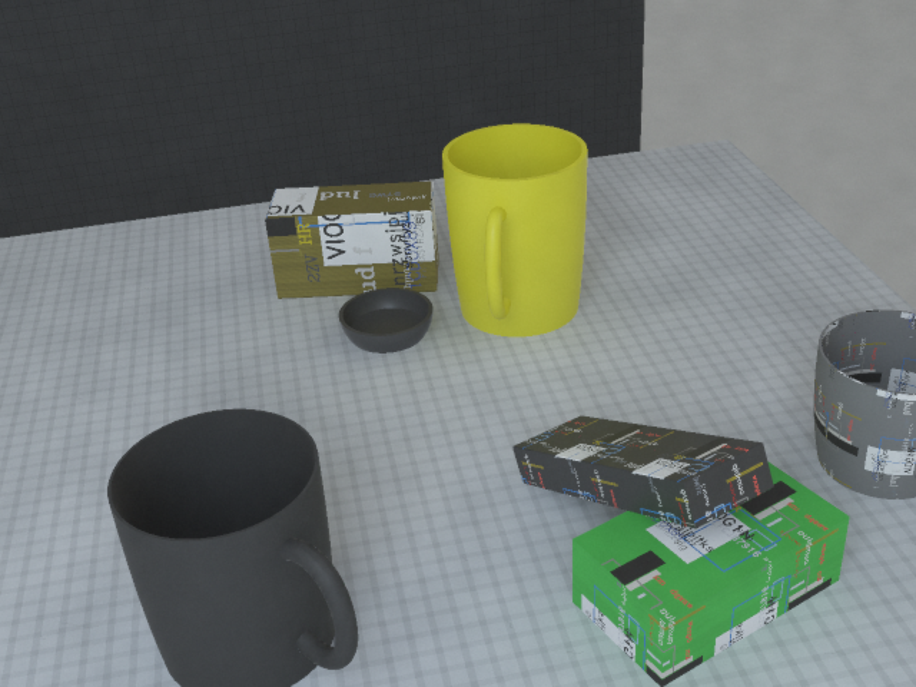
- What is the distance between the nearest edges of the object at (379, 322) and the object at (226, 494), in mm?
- 203 mm
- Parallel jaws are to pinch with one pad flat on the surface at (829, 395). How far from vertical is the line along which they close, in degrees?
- 88 deg
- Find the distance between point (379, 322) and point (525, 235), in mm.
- 130 mm
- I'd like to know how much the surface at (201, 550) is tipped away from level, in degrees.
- 90 deg
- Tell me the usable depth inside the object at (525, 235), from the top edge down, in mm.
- 110 mm
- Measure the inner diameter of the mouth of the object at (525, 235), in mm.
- 88 mm
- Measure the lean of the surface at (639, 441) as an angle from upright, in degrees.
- 65 deg
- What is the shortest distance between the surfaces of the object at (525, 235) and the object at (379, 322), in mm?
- 21 mm
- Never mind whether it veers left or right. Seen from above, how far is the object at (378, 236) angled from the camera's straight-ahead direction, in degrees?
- 88 deg
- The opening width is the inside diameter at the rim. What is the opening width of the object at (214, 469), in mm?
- 90 mm
